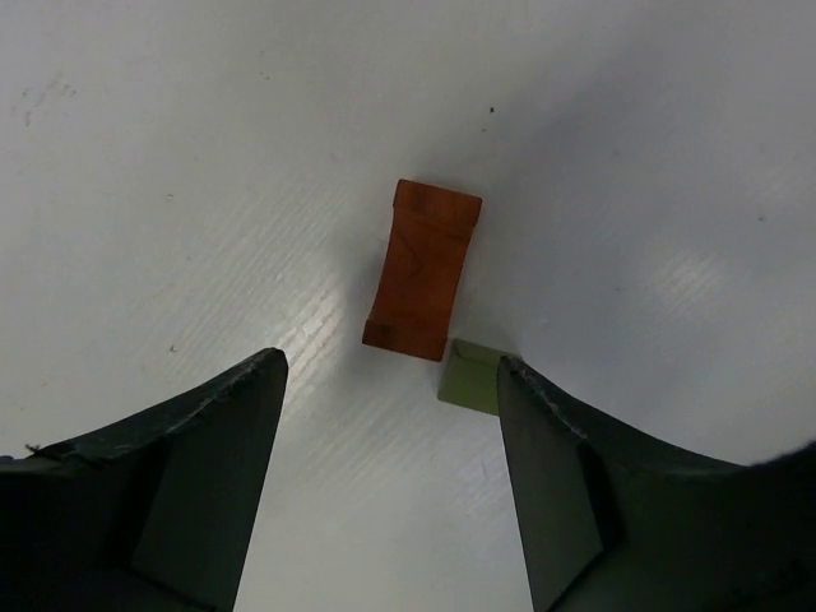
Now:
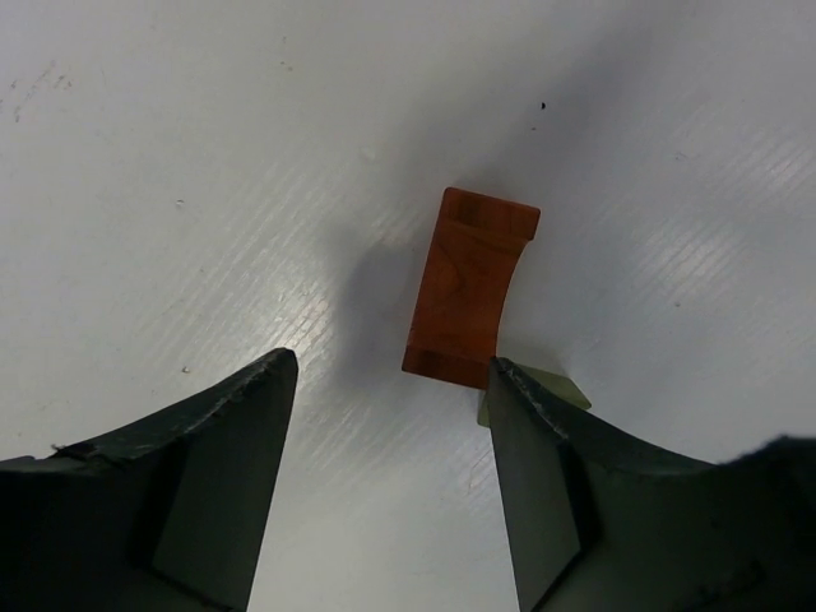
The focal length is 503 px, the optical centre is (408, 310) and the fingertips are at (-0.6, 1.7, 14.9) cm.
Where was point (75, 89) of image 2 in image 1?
[79, 96]
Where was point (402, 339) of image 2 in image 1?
[364, 317]
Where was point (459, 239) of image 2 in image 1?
[413, 226]
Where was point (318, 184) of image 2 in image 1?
[292, 181]
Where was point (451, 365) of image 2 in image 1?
[407, 339]
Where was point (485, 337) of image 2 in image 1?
[439, 315]
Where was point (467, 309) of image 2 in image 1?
[423, 290]
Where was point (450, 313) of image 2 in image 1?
[408, 294]
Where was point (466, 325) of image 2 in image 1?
[422, 305]
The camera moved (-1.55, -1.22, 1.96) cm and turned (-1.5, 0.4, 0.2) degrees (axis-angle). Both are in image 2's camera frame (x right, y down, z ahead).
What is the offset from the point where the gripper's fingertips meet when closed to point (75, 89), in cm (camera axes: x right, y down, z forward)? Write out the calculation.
Match in image 1: (79, 96)
Lens distortion: small
Corrected for the turn = (79, 96) rotated by (1.5, -0.4, -0.2) degrees = (69, 80)
Shift in y = 80 - 89 = -9 px, too small to triangulate
Depth ≈ 17.8 cm
Right of the camera = (x - centre x) * depth / focal length = (75 - 408) * 17.8 / 503 = -11.8 cm
Down from the camera = (y - centre y) * depth / focal length = (89 - 310) * 17.8 / 503 = -7.8 cm
Offset = (right, down, depth) - fingertips = (-11.8, -7.8, 17.8) - (-0.6, 1.7, 14.9) = (-11.2, -9.5, 2.9) cm
Would the fingertips close on that exact spot? no
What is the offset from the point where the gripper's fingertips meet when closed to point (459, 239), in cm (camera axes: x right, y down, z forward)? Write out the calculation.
Match in image 1: (413, 226)
Lens distortion: small
Corrected for the turn = (413, 226) rotated by (1.5, -0.4, -0.2) degrees = (409, 212)
Shift in x = 409 - 459 = -50 px
Pixels from centre = 409 - 408 = 1 px
Depth = (focal length * move right - pixels from centre * move ahead) / shift = (503 * (-1.55) - 1 * 1.96) / (-50) = (-779.65 - 1.96) / (-50) = -781.61 / (-50) = 15.6 cm
Right of the camera = (x - centre x) * depth / focal length = (459 - 408) * 15.6 / 503 = 1.6 cm
Down from the camera = (y - centre y) * depth / focal length = (239 - 310) * 15.6 / 503 = -2.2 cm
Offset = (right, down, depth) - fingertips = (1.6, -2.2, 15.6) - (-0.6, 1.7, 14.9) = (2.2, -3.9, 0.7) cm
Would the fingertips close on that exact spot? no
